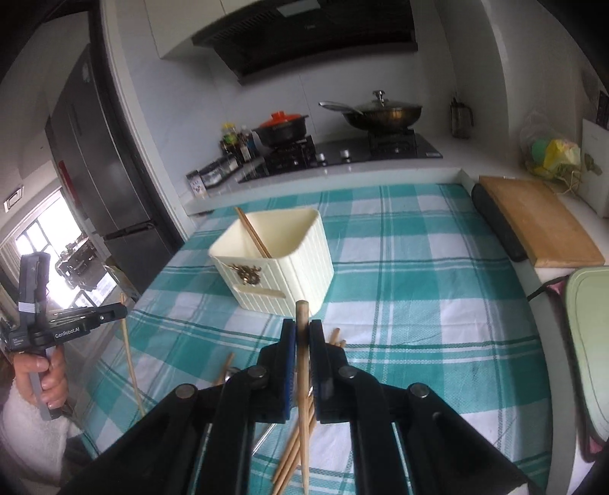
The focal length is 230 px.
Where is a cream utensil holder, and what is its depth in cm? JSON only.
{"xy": [299, 270], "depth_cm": 30.5}
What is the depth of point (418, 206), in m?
0.514
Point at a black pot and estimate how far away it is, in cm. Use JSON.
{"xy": [278, 134], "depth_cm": 84.0}
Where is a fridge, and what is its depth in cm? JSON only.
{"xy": [134, 229], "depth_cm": 102.1}
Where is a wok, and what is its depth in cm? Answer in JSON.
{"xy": [381, 115], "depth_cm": 63.7}
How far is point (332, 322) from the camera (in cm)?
34.5
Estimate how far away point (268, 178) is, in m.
0.799
